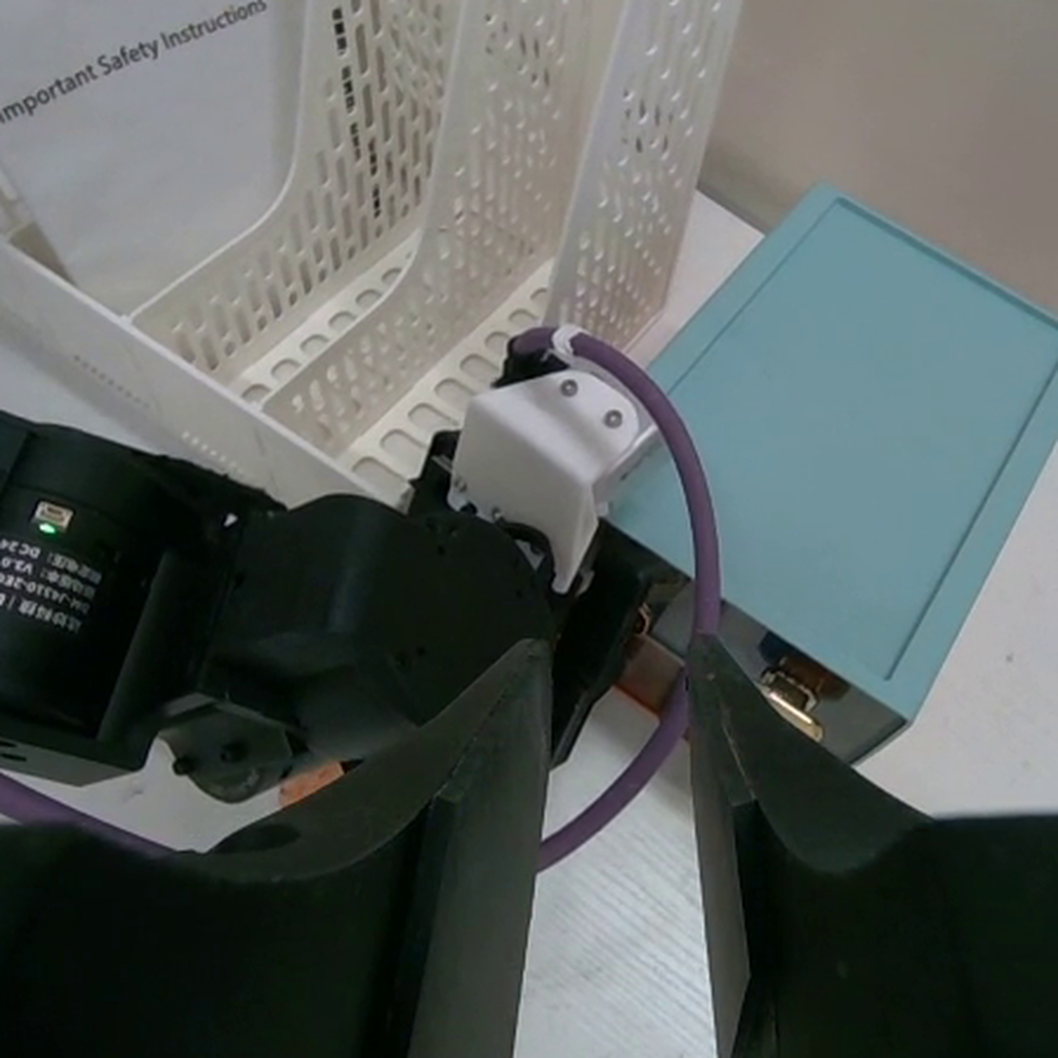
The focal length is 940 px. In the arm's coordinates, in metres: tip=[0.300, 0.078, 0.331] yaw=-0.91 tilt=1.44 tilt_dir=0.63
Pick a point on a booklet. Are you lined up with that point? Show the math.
Booklet: at (109, 109)
Going straight down, the gripper lands at: (542, 884)
Error right in the image: about -0.213 m
Error up in the image: about 0.322 m
Image right, in the arm's axes = (cos(yaw), sin(yaw)) = (cos(-0.91), sin(-0.91)) = (0.614, -0.790)
Image up, in the arm's axes = (-sin(yaw), cos(yaw)) = (0.790, 0.614)
Move = error right * image right + error up * image up = -0.213 * (0.614, -0.790) + 0.322 * (0.790, 0.614) = (0.124, 0.366) m
Target = tip + move = (0.300, 0.078) + (0.124, 0.366) = (0.424, 0.444) m
Distance to move = sqrt(0.124^2 + 0.366^2) = 0.386 m
Lined up (within 0.02 m)? 0.386 >= 0.02, so no
